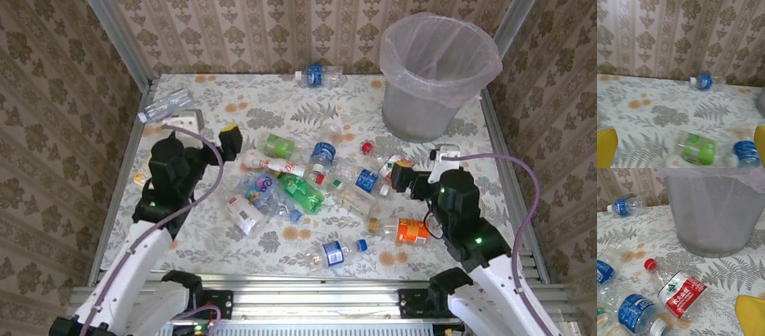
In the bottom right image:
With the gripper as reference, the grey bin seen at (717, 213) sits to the right.
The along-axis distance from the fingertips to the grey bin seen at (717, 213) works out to 206 mm.
